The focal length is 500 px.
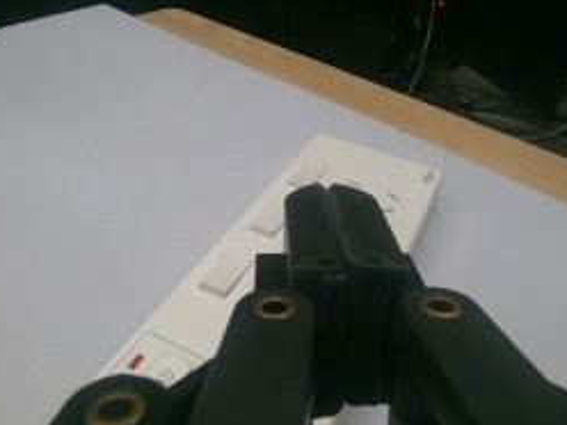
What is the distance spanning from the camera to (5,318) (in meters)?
0.23

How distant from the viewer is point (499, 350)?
0.06 metres

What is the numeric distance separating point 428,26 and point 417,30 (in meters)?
0.05

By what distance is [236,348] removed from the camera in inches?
2.49

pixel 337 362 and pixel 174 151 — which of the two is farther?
pixel 174 151

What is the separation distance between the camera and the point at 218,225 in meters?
0.29

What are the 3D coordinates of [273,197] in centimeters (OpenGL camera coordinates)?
(-0.6, 0.8, -27.4)

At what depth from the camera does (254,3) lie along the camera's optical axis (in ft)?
5.05

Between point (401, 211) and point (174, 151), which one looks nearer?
point (401, 211)

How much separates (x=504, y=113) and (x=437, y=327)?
210.7 centimetres

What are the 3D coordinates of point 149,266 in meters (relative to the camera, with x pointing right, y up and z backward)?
(-0.071, -0.028, -0.262)

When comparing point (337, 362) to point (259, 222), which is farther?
point (259, 222)

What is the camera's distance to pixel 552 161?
41.5 centimetres

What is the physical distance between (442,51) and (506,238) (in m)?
2.00

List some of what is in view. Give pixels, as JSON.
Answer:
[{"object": "strip", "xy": [245, 263]}]

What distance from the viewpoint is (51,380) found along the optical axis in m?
0.21

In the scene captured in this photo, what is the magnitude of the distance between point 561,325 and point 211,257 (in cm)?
17.7

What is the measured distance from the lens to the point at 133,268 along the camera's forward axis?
26.0 centimetres
